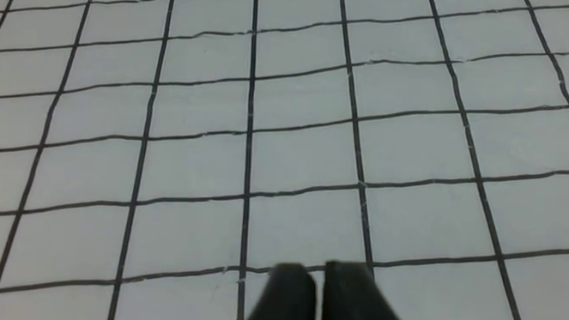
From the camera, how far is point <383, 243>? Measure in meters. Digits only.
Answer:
0.295
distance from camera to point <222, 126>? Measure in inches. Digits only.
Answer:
13.7
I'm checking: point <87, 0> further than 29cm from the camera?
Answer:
yes
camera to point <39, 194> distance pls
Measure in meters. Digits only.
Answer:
0.330
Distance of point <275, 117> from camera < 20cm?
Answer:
no
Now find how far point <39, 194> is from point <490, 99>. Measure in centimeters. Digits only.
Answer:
20.1
